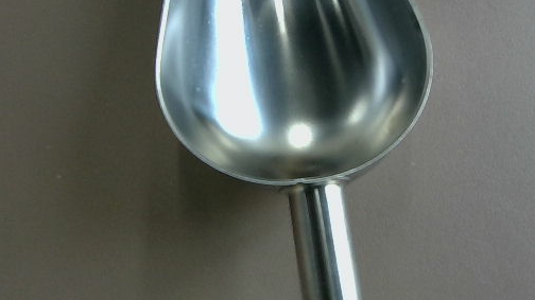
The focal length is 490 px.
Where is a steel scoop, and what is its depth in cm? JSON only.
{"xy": [294, 56], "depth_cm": 19.3}
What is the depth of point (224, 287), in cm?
19.5
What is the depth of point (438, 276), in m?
0.20
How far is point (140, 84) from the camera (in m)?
0.21
